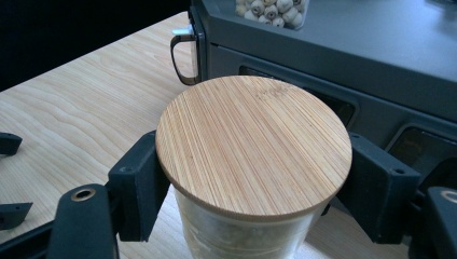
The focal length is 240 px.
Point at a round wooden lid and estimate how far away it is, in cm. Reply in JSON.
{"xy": [252, 142], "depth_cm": 6.6}
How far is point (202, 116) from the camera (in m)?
0.073
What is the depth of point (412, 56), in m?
0.174
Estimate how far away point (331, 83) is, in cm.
14.3
